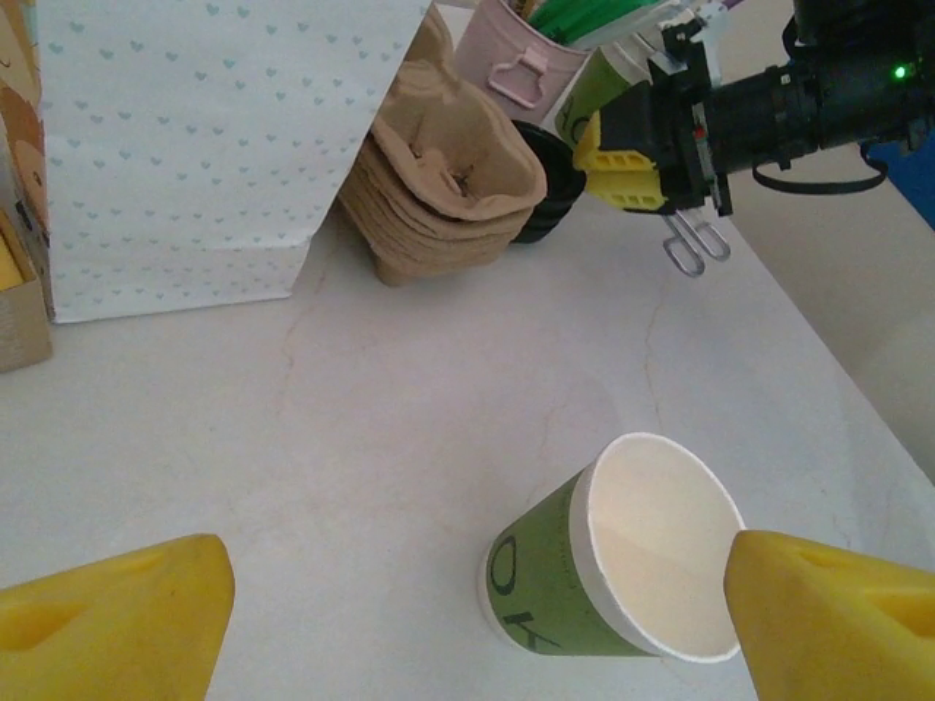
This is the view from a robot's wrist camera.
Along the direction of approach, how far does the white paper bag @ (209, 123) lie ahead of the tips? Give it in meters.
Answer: 0.146 meters
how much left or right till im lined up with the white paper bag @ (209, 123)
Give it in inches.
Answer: Left 3.7 inches
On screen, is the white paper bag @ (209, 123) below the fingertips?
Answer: No
